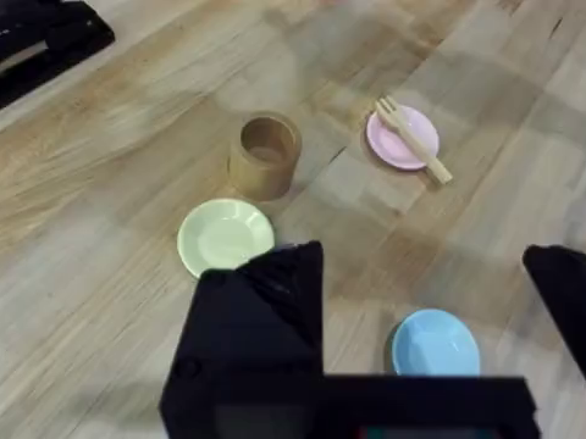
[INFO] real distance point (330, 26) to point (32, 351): 44 centimeters.
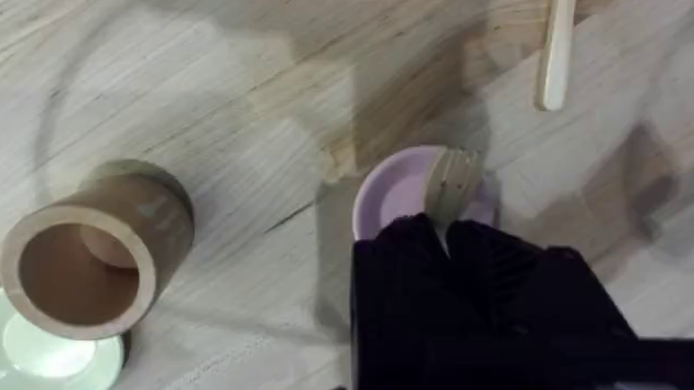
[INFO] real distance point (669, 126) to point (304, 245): 22 centimeters.
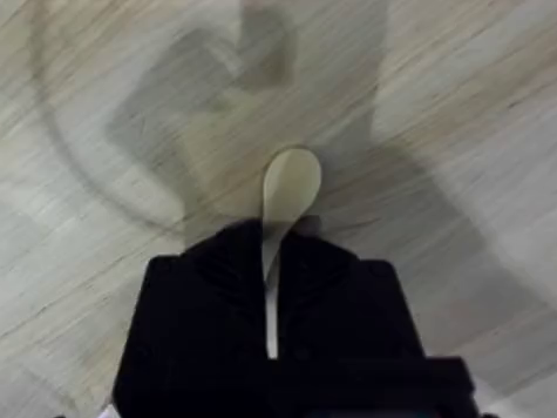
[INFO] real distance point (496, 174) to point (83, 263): 20 centimeters.
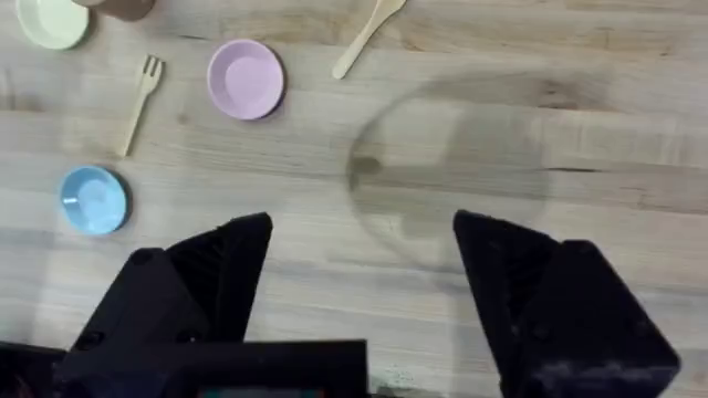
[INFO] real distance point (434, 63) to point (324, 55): 11 centimeters.
